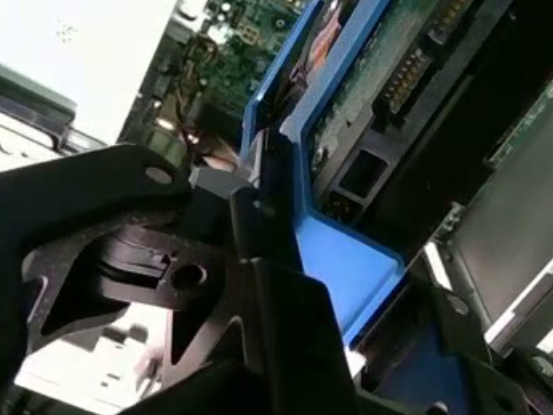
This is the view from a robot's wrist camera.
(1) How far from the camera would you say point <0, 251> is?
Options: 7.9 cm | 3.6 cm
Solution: 7.9 cm
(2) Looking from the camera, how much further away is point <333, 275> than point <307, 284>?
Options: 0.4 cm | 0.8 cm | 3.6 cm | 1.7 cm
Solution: 3.6 cm
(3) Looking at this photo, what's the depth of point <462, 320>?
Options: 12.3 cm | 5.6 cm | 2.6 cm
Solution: 12.3 cm
